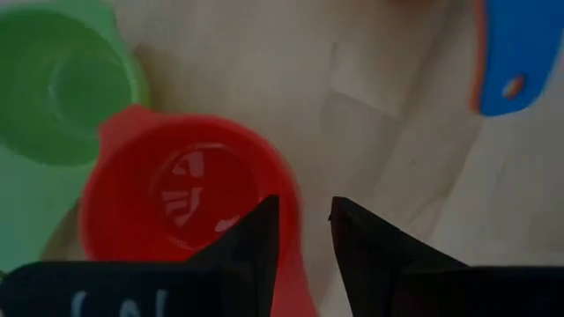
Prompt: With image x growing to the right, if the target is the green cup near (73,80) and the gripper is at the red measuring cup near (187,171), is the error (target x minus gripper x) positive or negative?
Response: negative

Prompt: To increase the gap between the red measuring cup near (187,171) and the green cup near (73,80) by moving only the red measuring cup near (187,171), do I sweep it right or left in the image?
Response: right

